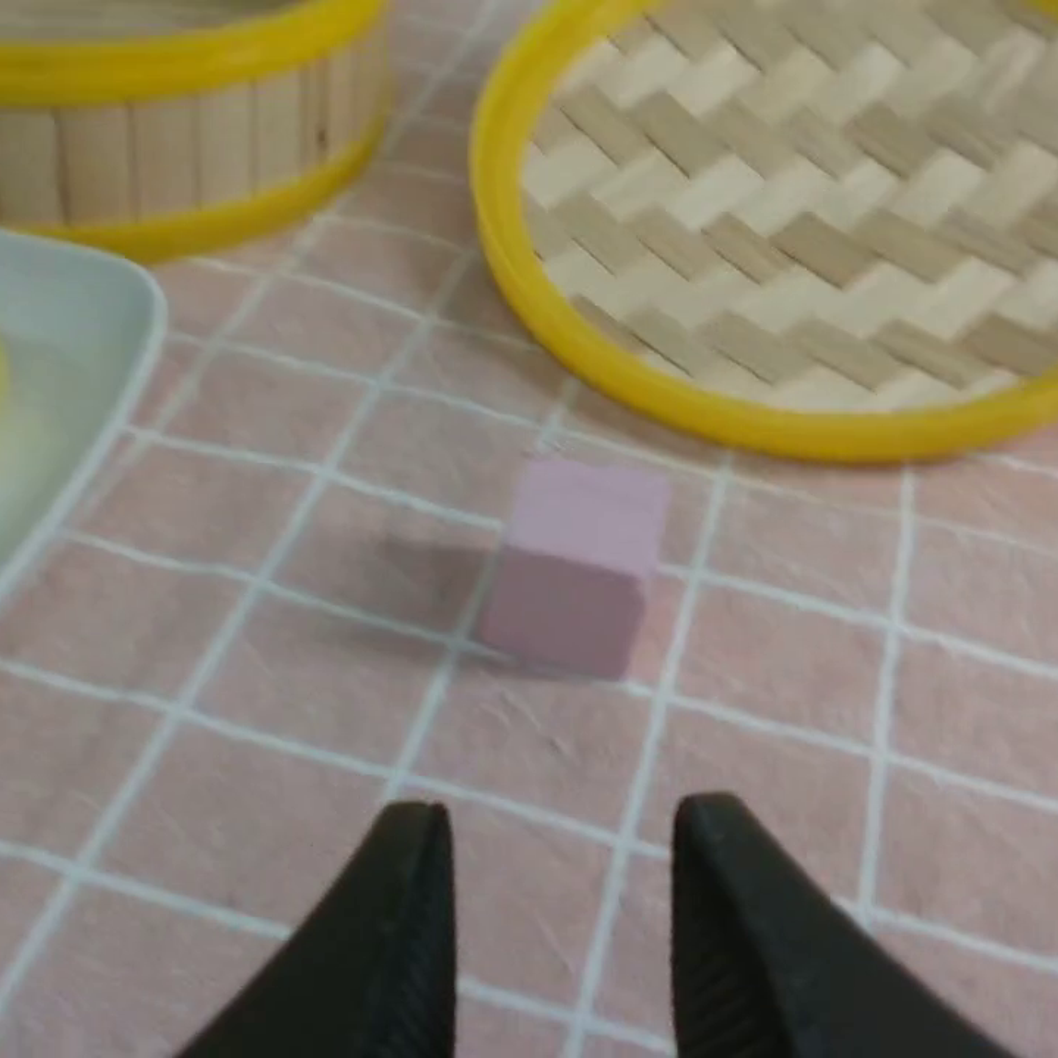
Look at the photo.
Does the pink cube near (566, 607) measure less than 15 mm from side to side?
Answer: no
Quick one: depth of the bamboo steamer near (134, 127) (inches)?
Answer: 14.5 in
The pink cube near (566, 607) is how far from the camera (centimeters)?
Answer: 28.6 cm
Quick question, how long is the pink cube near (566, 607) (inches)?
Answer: 1.8 in
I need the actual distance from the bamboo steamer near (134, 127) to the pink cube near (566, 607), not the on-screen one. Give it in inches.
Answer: 7.5 in
